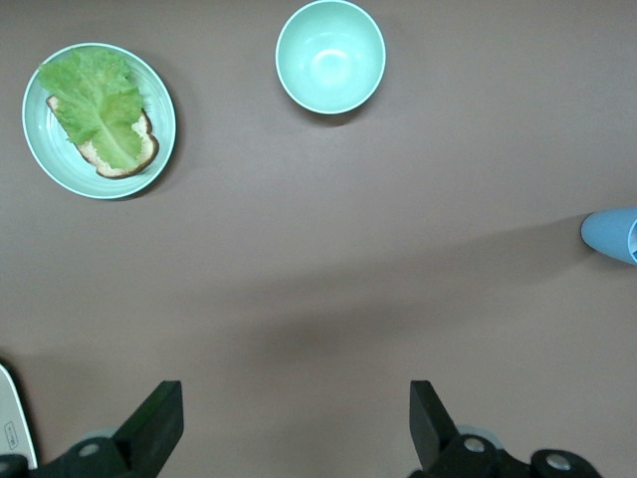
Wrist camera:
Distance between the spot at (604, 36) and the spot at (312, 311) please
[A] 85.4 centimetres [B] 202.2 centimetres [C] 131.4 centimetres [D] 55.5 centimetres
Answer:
D
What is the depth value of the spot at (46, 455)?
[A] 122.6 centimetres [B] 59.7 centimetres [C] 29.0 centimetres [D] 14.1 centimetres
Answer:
B
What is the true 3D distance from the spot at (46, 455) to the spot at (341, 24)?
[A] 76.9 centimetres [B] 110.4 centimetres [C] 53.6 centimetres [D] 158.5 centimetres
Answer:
A
